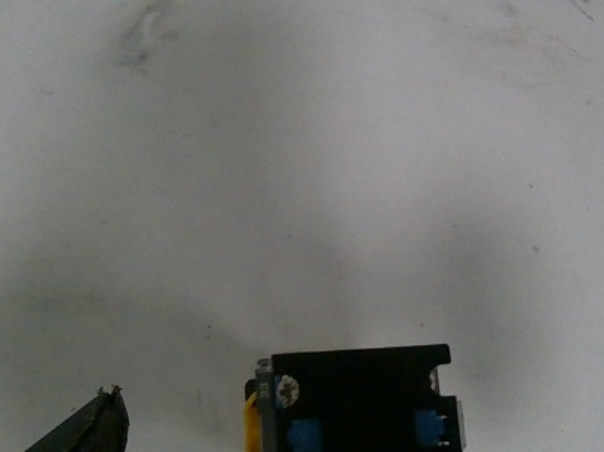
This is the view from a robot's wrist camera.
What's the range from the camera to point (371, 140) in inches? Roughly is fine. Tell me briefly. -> Somewhere near 8 inches.
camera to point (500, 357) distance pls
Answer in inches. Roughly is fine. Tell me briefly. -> 7 inches or so.
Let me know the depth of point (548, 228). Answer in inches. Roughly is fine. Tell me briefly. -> 8 inches from the camera.
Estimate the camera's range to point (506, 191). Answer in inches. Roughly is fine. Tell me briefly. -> Close to 8 inches.
